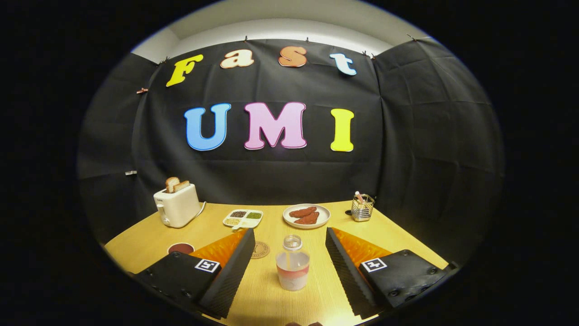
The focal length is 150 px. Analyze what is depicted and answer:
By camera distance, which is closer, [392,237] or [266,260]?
[266,260]

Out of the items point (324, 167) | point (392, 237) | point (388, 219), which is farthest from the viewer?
point (324, 167)

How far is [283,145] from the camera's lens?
787mm

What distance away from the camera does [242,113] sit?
733mm

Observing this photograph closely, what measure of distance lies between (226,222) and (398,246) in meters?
0.630

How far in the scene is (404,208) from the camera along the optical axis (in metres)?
0.668

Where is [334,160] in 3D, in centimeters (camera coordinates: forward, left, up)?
(83.7, -23.6, 5.3)

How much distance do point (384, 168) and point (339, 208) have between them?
491 mm

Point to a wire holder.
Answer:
(362,207)

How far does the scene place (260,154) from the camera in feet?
2.557

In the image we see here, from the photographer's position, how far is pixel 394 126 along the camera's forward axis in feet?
2.514

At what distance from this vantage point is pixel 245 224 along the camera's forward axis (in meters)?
0.510

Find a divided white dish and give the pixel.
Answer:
(243, 218)

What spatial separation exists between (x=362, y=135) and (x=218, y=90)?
94.5 cm

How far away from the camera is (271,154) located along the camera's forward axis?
2.580 feet

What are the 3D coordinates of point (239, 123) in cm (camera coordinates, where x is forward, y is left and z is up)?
(73.9, 29.4, 28.2)

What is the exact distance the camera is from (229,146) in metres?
0.752

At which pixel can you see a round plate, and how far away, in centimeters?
(306, 215), 60.2 centimeters

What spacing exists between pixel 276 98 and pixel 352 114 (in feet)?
1.555

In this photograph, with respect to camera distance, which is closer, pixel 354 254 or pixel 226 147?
pixel 354 254
